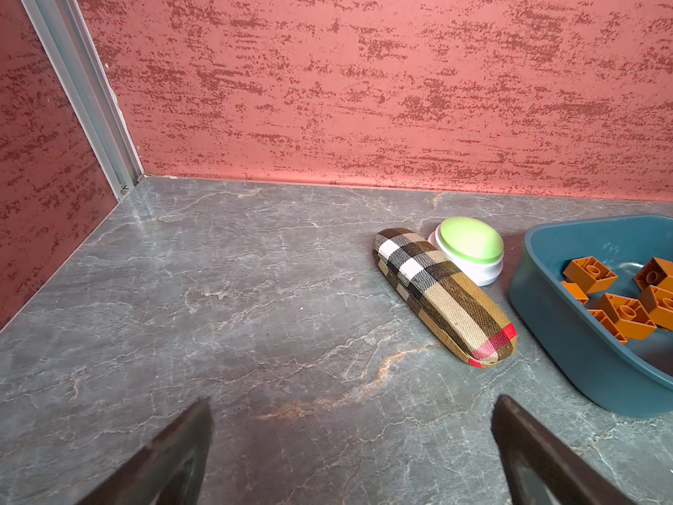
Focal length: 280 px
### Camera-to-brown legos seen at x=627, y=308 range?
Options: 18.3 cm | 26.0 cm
26.0 cm

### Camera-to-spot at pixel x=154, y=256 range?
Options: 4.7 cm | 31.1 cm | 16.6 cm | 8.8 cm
31.1 cm

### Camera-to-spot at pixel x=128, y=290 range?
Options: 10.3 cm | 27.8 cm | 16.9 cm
27.8 cm

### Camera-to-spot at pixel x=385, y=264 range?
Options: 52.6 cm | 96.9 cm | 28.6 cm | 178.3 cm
28.6 cm

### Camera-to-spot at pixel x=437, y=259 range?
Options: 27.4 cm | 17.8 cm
27.4 cm

